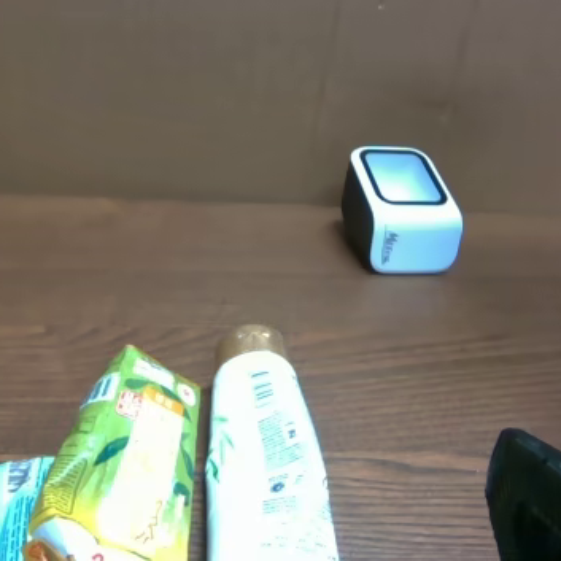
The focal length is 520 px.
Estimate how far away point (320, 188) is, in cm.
63.0
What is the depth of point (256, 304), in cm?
44.1
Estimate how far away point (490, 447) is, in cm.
31.9
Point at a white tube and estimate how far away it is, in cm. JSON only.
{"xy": [267, 498], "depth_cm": 23.6}
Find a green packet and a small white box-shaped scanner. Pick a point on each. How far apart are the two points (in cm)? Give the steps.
Green packet: pixel (113, 512), depth ≈ 22.2 cm
Small white box-shaped scanner: pixel (399, 208), depth ≈ 47.9 cm
Gap in the image plane ≈ 27.4 cm
Depth gap = 47.9 - 22.2 = 25.7 cm
Distance = √(gap in the image plane² + depth gap²) = √(27.4² + 25.7²) = 37.6 cm
